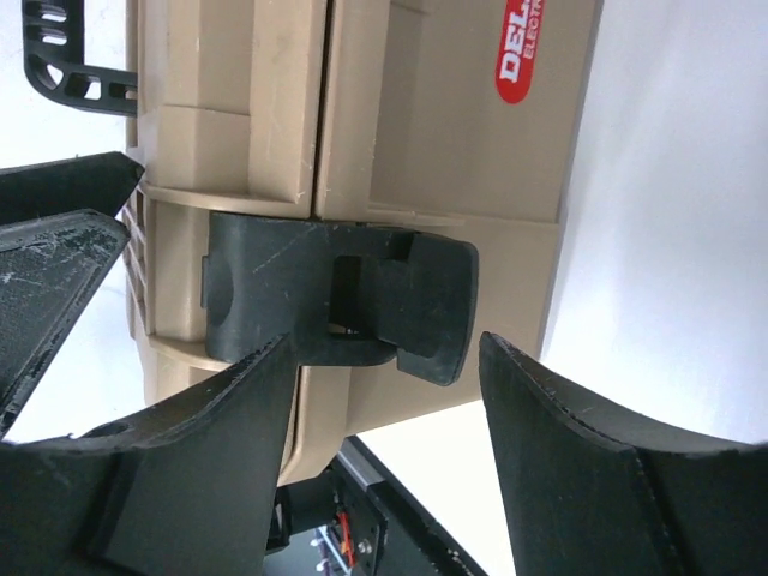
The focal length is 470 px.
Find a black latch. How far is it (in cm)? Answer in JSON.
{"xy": [364, 294], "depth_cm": 17.2}
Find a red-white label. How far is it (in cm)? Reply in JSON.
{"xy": [513, 72], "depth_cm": 22.8}
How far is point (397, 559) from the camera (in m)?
0.418
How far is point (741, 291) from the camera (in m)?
0.198
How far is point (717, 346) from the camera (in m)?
0.206
